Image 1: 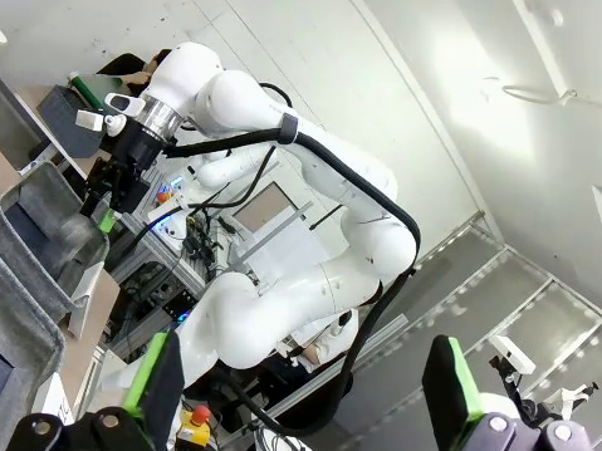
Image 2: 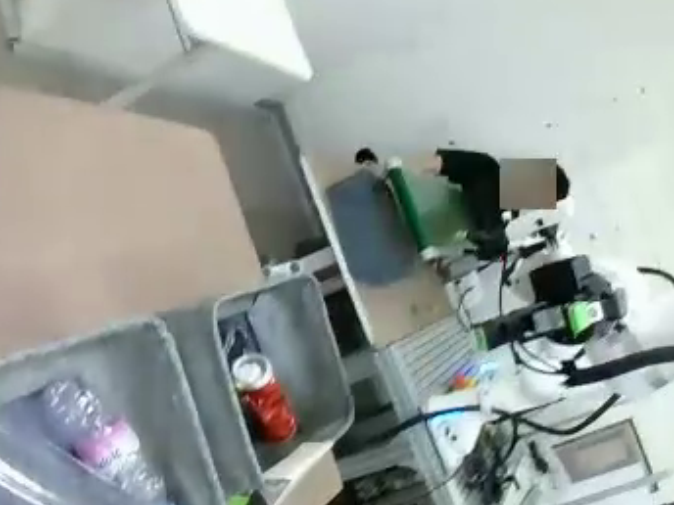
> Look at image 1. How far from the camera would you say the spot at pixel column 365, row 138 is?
The spot at pixel column 365, row 138 has a depth from the camera of 11.1 feet.
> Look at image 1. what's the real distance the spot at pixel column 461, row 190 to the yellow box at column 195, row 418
A straight line from the spot at pixel column 461, row 190 to the yellow box at column 195, row 418 would be 11.4 feet long.
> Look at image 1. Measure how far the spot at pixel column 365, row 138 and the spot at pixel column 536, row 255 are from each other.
Measured in 3D, the distance from the spot at pixel column 365, row 138 to the spot at pixel column 536, row 255 is 6.1 feet.
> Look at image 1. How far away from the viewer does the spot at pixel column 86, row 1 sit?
The photo places the spot at pixel column 86, row 1 at a depth of 8.1 feet.
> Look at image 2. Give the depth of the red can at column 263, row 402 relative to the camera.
The photo places the red can at column 263, row 402 at a depth of 2.7 feet.
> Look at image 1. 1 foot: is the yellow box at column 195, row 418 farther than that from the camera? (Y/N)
Y
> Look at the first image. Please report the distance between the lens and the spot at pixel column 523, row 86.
The range from the camera to the spot at pixel column 523, row 86 is 8.0 feet.
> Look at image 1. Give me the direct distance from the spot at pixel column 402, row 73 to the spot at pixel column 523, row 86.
The spot at pixel column 523, row 86 lies at a distance from the spot at pixel column 402, row 73 of about 3.4 feet.
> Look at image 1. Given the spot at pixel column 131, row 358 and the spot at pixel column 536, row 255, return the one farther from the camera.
Between the spot at pixel column 536, row 255 and the spot at pixel column 131, row 358, the one that lies farther from the camera is the spot at pixel column 536, row 255.
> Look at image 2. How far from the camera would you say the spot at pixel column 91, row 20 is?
The distance between the lens and the spot at pixel column 91, row 20 is 6.9 feet.
